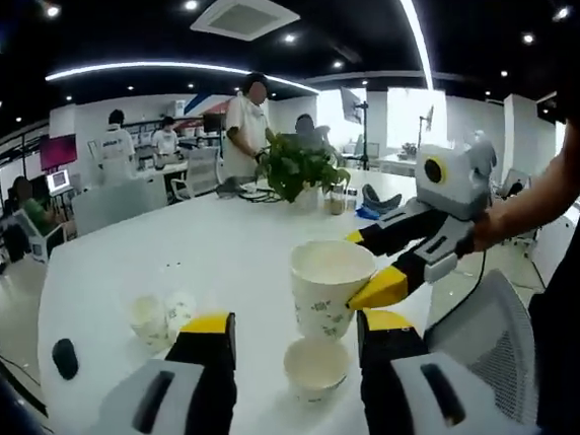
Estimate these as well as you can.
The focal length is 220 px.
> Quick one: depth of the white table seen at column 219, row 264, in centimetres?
I'd say 54.7 centimetres.
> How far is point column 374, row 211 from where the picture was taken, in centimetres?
81.4 centimetres, roughly.
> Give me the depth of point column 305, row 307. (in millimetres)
Somewhere near 166 millimetres.
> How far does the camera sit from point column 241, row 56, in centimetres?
It's roughly 337.3 centimetres from the lens.
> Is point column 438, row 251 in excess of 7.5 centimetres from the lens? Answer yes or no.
yes
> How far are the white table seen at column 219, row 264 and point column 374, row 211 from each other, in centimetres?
My estimate is 60.9 centimetres.
